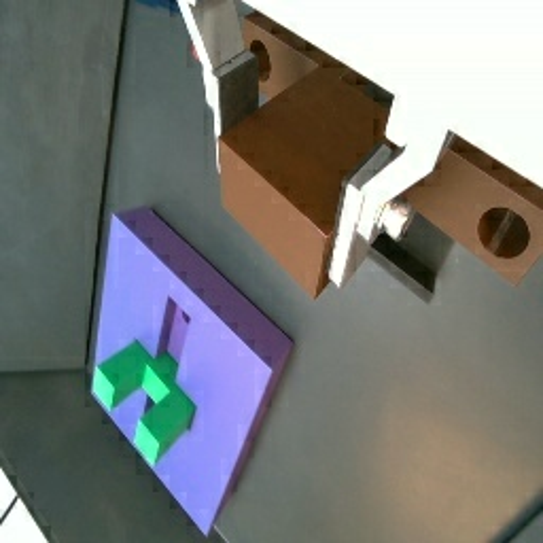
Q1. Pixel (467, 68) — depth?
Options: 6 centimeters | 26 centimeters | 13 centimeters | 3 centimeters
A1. 6 centimeters

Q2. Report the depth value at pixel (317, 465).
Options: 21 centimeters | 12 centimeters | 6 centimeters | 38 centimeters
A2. 38 centimeters

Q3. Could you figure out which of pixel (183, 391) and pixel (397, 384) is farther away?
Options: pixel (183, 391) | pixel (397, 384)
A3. pixel (183, 391)

